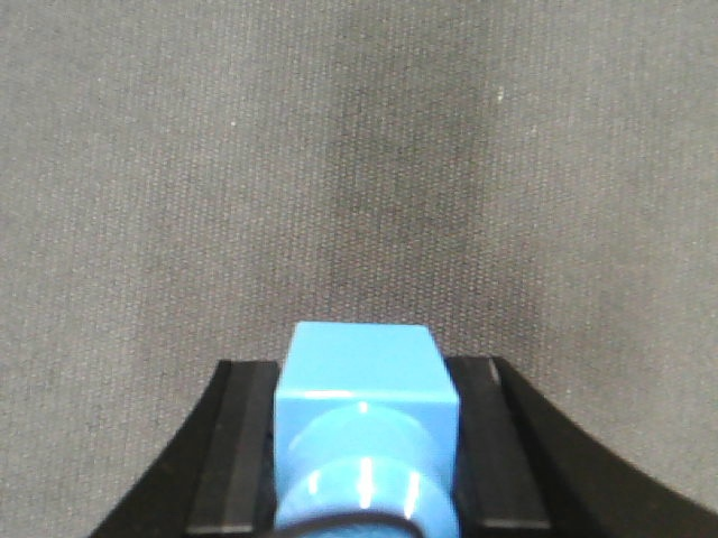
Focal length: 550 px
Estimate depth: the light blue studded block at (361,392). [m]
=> 0.088 meters
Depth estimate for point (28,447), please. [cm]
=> 18.6 centimeters
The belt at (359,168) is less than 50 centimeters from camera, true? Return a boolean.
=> true
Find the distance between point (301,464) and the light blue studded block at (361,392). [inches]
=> 0.6 inches
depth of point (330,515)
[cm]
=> 7.3 centimeters
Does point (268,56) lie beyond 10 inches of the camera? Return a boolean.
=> false
